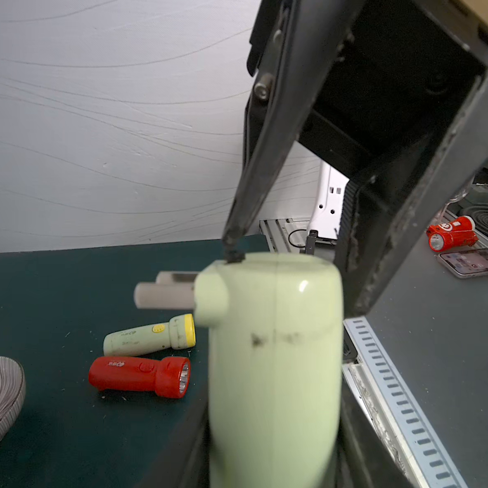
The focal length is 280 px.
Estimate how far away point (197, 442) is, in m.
0.070
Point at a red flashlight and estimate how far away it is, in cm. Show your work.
Pixel: (115, 372)
Endpoints: (88, 377), (189, 377)
Size in the image = 189 - 88 = 101 px
Physical size ≈ 12.6 cm
Distance = focal length · physical size / size in the image = 280 · 12.6 / 101 = 34.9 cm
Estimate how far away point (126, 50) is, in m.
0.494
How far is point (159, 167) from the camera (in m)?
0.611
